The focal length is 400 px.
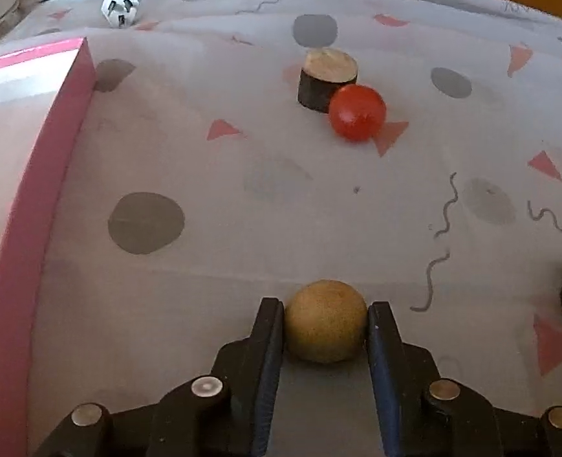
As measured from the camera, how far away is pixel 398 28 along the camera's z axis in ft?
0.808

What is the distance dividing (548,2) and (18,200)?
0.537 meters

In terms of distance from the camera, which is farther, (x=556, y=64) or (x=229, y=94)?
(x=556, y=64)

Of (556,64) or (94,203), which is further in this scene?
(556,64)

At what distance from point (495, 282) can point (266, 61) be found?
180 mm

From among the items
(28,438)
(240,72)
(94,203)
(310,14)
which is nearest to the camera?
(28,438)

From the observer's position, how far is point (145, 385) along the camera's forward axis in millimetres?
109

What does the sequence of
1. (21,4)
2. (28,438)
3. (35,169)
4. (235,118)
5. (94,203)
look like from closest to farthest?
(28,438) → (35,169) → (94,203) → (235,118) → (21,4)

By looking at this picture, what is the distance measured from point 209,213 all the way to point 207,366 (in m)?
0.062

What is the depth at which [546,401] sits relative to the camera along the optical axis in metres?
0.109

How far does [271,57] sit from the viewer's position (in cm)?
23.2

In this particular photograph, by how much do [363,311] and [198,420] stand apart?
0.061 metres

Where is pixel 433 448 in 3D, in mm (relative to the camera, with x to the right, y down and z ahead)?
(28, 43, 64)

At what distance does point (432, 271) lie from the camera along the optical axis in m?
0.144

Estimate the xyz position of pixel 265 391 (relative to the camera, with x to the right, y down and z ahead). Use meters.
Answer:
(-0.004, 0.038, 0.088)

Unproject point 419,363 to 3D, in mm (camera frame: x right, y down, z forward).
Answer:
(33, 34, 90)

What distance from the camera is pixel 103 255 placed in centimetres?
13.7

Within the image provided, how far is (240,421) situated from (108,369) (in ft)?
0.195

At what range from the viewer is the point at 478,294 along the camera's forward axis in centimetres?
13.8

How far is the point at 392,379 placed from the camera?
0.083 meters

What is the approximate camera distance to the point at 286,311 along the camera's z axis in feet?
0.385

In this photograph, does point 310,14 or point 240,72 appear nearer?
point 240,72

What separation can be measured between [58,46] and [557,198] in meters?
0.295
